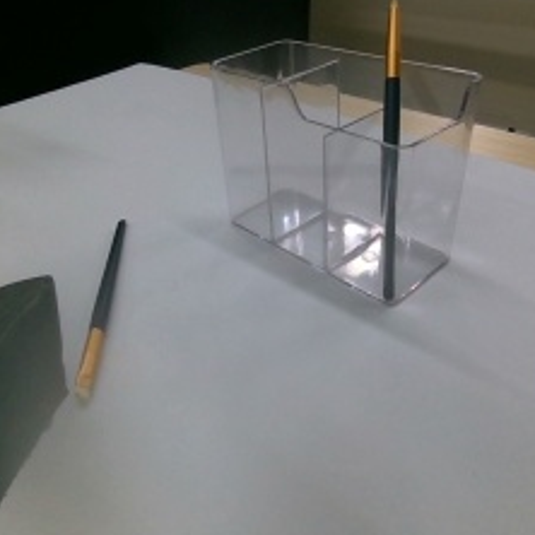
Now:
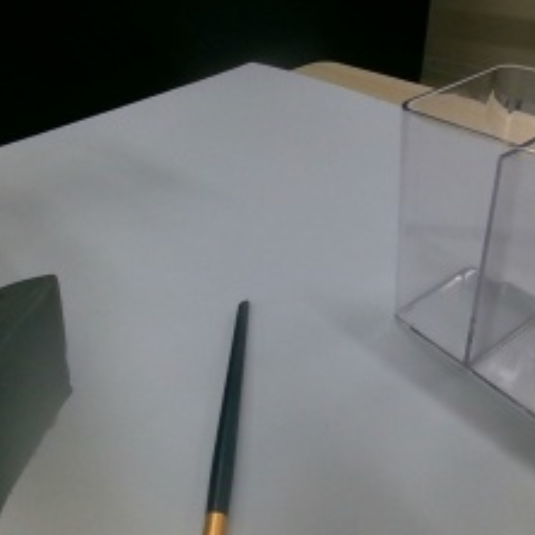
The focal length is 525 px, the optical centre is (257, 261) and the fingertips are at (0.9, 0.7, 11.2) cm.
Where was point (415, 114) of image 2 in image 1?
[220, 71]
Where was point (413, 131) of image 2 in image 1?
[220, 87]
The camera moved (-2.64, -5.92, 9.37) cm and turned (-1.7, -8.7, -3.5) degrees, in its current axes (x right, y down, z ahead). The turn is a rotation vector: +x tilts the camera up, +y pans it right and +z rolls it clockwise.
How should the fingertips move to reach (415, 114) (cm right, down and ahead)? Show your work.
In image 1: (220, 71)
Lens distortion: small
With the camera's turn undone = (220, 71) rotated by (1.7, 8.7, 3.5) degrees = (312, 53)
Disparity in x = 312 - 415 = -103 px
Pixels from centre = 312 - 257 = 55 px
Depth = (focal length · move right - pixels from centre · move ahead) / disparity = (525 · (-2.64) - 55 · 9.37) / (-103) = (-1386 - 515.35) / (-103) = -1901.35 / (-103) = 18.5 cm
Right of the camera = (x - centre x) · depth / focal length = (415 - 257) · 18.5 / 525 = 5.6 cm
Down from the camera = (y - centre y) · depth / focal length = (114 - 261) · 18.5 / 525 = -5.2 cm
From the fingertips = (right, down, depth) - fingertips = (5.6, -5.2, 18.5) - (0.9, 0.7, 11.2) = (4.7, -5.9, 7.3) cm
Between the fingers? no
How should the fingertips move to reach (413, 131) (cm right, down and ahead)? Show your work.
In image 1: (220, 87)
Lens distortion: small
With the camera's turn undone = (220, 87) rotated by (1.7, 8.7, 3.5) degrees = (311, 70)
Disparity in x = 311 - 413 = -102 px
Pixels from centre = 311 - 257 = 54 px
Depth = (focal length · move right - pixels from centre · move ahead) / disparity = (525 · (-2.64) - 54 · 9.37) / (-102) = (-1386 - 505.98) / (-102) = -1891.98 / (-102) = 18.5 cm
Right of the camera = (x - centre x) · depth / focal length = (413 - 257) · 18.5 / 525 = 5.5 cm
Down from the camera = (y - centre y) · depth / focal length = (131 - 261) · 18.5 / 525 = -4.6 cm
From the fingertips = (right, down, depth) - fingertips = (5.5, -4.6, 18.5) - (0.9, 0.7, 11.2) = (4.6, -5.3, 7.3) cm
Between the fingers? no
